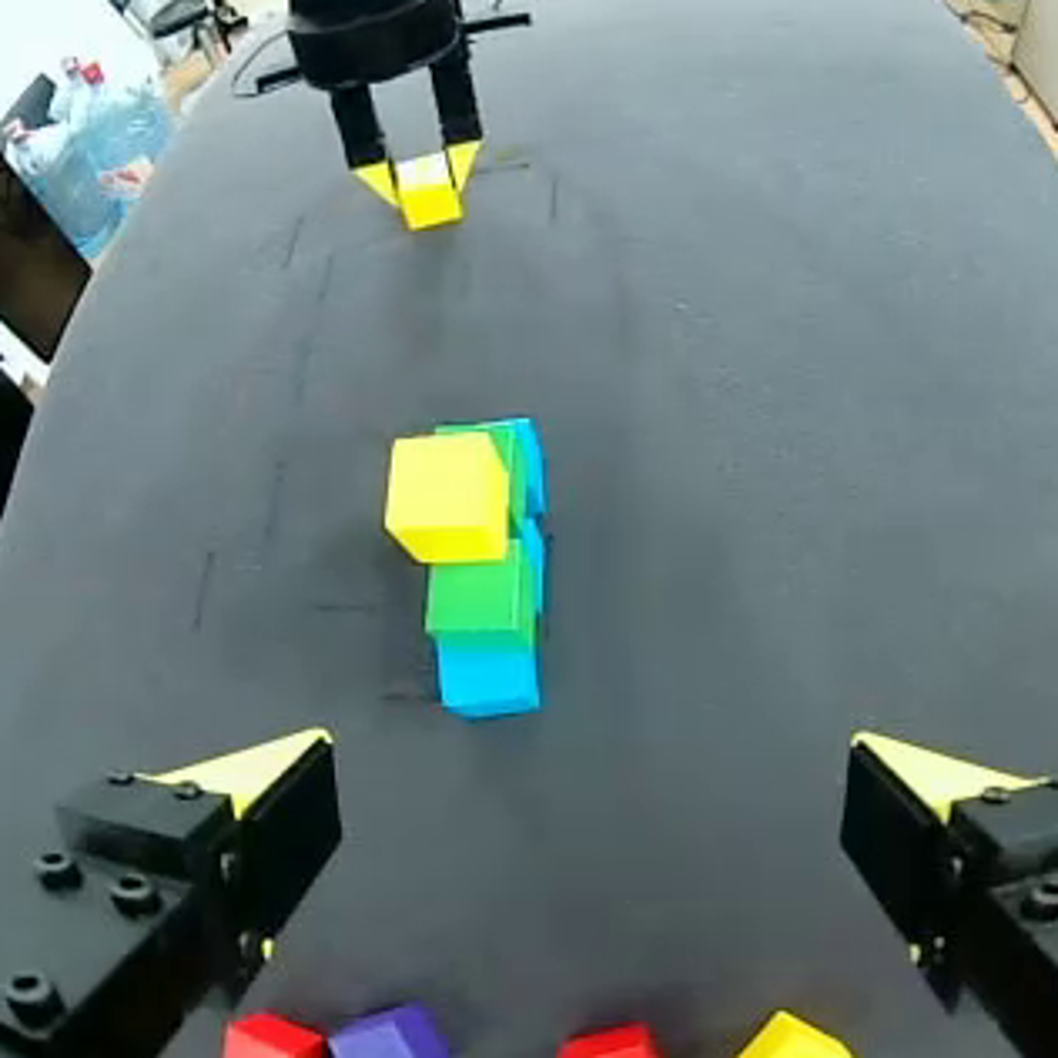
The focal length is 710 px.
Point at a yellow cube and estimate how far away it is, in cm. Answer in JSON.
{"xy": [446, 497], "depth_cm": 20.2}
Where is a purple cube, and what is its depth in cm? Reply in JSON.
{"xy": [390, 1056], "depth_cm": 17.6}
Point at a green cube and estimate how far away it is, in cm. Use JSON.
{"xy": [477, 597], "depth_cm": 21.9}
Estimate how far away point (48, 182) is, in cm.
136.6
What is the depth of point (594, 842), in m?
0.234
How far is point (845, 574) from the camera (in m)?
0.268
